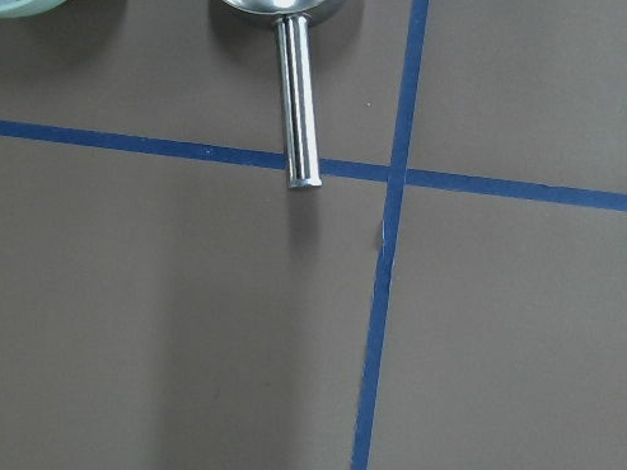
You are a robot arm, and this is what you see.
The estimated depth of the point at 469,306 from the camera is 357 mm.
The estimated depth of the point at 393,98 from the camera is 357 mm.
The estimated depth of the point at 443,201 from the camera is 357 mm.
